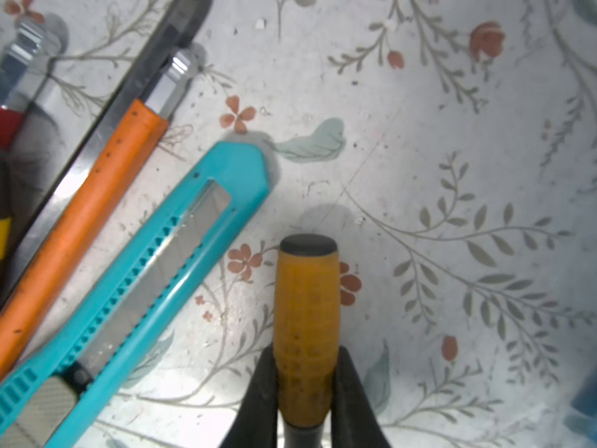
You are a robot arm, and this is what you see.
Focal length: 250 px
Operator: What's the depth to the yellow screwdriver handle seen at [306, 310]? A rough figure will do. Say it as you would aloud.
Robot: Seven centimetres
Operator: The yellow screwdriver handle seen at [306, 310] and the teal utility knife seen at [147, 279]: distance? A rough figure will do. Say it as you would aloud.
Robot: Six centimetres
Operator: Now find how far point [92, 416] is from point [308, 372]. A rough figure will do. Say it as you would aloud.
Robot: Nine centimetres
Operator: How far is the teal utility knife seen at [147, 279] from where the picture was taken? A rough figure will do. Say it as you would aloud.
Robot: Ten centimetres
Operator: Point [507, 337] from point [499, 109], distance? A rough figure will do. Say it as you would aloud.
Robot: Eight centimetres
